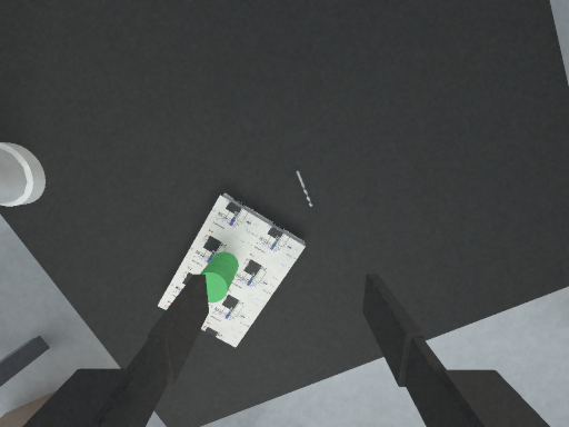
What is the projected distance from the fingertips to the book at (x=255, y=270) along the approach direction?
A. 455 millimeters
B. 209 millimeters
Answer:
B
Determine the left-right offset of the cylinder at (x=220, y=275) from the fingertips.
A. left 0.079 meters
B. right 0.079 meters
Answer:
A
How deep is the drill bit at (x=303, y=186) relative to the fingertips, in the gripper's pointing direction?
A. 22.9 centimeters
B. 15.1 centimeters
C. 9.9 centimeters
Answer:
A
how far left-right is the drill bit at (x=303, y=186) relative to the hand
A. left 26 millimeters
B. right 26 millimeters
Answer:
B
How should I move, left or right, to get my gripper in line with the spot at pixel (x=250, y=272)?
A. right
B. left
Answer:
B
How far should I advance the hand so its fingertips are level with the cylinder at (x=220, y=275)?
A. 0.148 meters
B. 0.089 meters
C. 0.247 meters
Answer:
A
